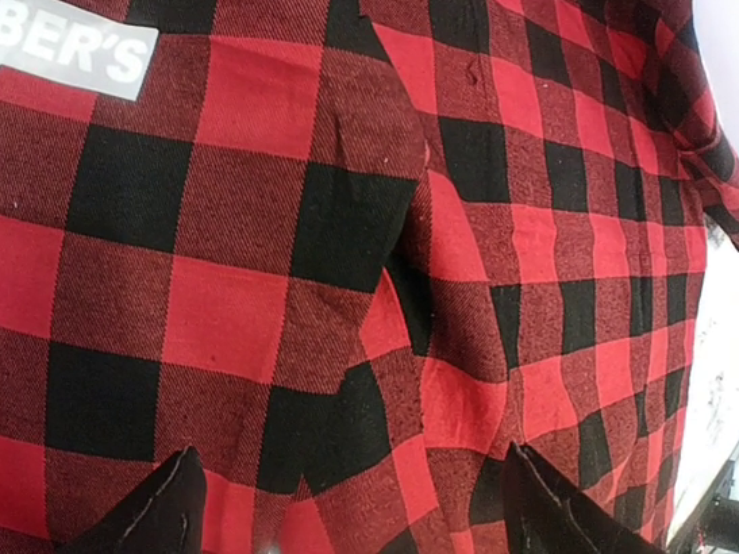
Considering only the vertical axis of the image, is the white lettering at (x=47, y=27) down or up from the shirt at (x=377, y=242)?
Up
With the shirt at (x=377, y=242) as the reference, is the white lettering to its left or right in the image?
Left
